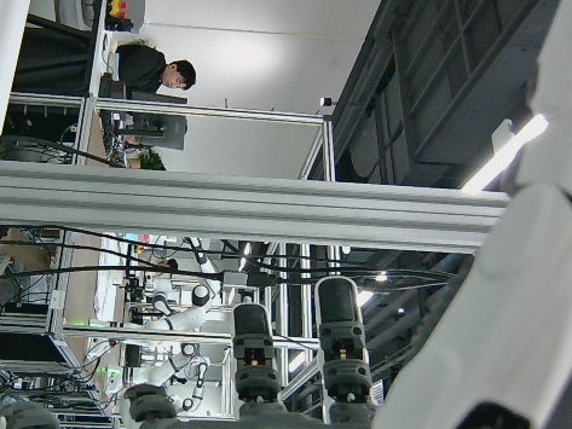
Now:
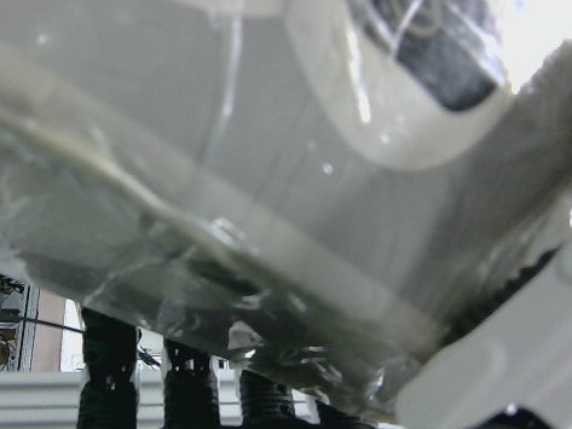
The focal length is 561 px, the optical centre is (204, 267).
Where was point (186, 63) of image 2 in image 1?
out of view
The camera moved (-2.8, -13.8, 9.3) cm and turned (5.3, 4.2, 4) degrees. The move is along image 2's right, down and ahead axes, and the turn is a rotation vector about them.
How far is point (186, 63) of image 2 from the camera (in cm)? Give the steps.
Same point in image 1: out of view, so can't triangulate
Depth ≈ 15.2 cm
